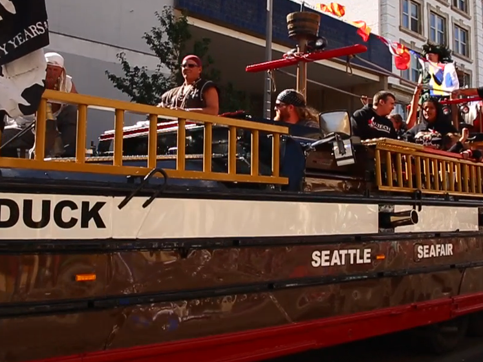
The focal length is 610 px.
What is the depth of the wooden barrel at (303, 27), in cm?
639.3
